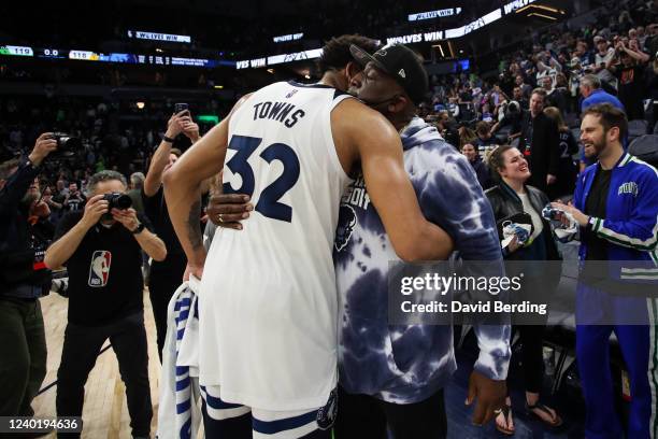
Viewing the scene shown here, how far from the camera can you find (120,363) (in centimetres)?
279

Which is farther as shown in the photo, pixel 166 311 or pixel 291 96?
pixel 166 311

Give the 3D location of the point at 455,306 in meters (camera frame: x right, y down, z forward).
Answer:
(0.42, 0.29, 1.54)

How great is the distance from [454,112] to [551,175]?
7.90 meters

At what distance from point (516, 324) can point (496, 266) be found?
7.18 ft

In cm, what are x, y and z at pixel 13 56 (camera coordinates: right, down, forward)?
(-1553, -802, 2269)

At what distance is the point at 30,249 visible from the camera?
10.0 ft

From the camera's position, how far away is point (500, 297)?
1.33m

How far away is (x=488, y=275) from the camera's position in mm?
1349

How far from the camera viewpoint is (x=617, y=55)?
7203 mm

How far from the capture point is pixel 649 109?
5.46 metres

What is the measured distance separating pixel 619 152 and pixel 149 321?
538 centimetres

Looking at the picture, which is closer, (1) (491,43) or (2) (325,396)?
(2) (325,396)

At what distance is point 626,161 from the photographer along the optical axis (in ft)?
8.26

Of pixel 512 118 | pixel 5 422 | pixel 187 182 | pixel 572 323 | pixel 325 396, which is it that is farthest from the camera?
pixel 512 118

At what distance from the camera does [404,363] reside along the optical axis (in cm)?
136

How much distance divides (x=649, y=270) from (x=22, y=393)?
3702mm

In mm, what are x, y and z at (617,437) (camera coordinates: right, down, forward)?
(1636, 1233, 2611)

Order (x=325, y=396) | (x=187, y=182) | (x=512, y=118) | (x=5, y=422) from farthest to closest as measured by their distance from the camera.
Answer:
(x=512, y=118) → (x=5, y=422) → (x=187, y=182) → (x=325, y=396)

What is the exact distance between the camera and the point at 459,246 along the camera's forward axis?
4.37 feet

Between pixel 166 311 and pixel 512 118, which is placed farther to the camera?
pixel 512 118

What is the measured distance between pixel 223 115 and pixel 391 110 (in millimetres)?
27514

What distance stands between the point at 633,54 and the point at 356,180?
631 centimetres
